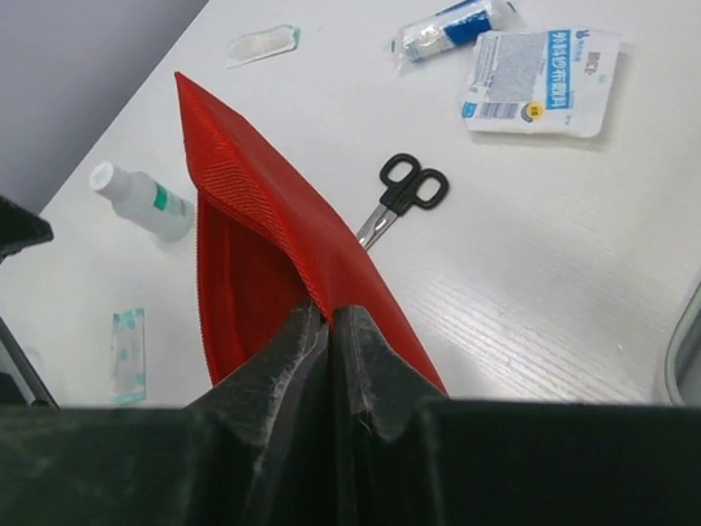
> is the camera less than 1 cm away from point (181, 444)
no
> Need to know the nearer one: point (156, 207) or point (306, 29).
point (156, 207)
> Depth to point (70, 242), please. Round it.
62 cm
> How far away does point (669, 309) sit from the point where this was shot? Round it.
35 cm
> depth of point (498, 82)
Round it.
44 cm
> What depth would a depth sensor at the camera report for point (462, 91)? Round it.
47 cm
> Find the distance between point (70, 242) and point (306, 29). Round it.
35 cm
